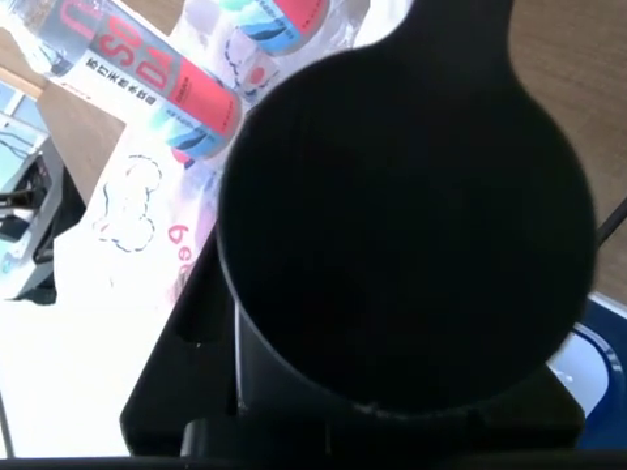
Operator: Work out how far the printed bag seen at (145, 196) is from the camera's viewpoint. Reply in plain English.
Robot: Close to 12.1 in.
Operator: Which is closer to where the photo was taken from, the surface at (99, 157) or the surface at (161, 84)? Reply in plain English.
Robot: The surface at (161, 84) is closer to the camera.
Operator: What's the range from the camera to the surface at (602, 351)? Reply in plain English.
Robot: Somewhere near 6.4 in.
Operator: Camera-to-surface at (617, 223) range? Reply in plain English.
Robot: The camera is 7.2 in from the surface at (617, 223).
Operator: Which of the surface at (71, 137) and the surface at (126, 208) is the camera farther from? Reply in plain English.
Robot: The surface at (71, 137), it's more distant.
